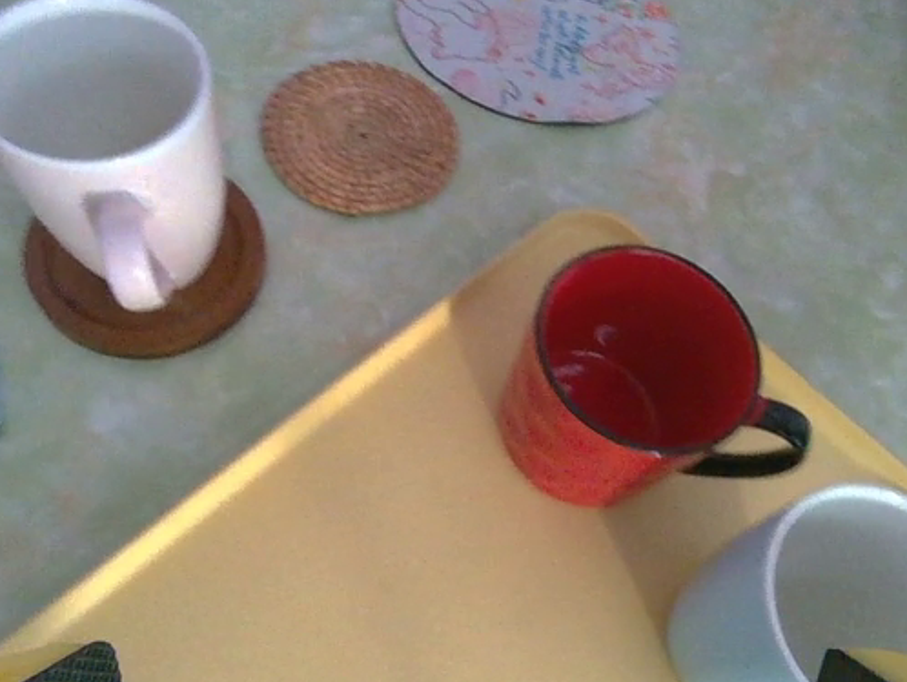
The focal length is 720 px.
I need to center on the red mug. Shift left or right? right
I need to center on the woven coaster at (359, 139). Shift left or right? left
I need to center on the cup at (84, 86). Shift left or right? left
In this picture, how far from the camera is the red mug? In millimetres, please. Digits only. 346
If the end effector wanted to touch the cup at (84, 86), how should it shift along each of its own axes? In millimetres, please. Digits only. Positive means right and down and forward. [-153, -48, 237]
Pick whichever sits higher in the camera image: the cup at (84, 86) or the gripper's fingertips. the cup at (84, 86)
